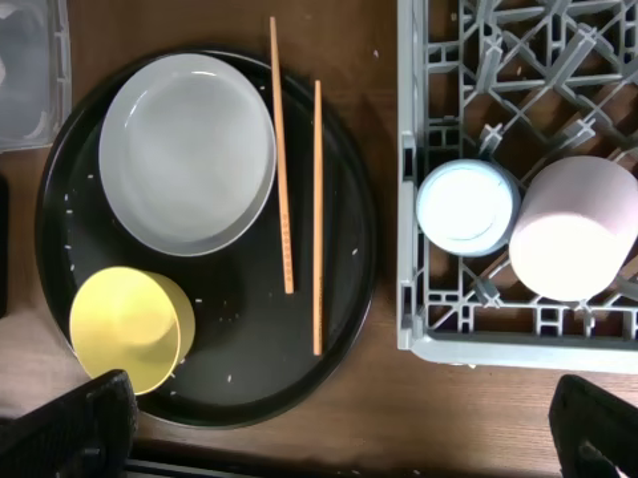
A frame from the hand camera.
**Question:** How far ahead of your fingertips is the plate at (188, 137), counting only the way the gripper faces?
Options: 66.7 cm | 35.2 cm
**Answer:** 35.2 cm

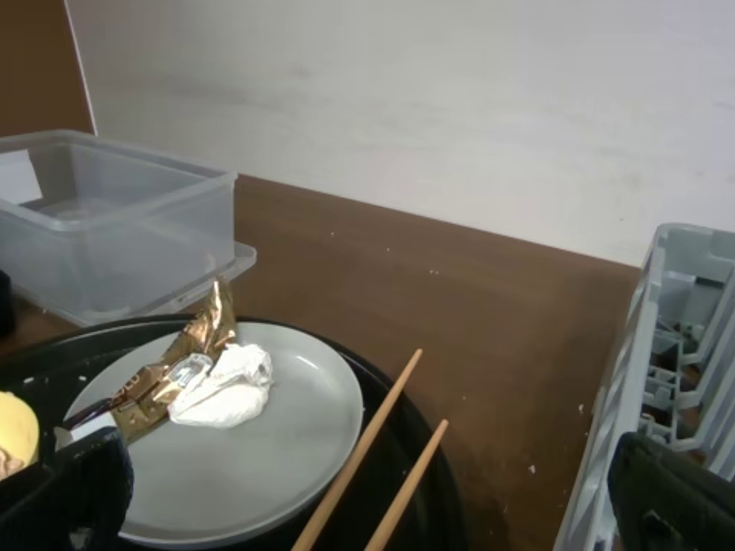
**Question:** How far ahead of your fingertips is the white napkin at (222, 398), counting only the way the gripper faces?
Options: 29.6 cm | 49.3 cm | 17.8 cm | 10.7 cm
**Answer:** 17.8 cm

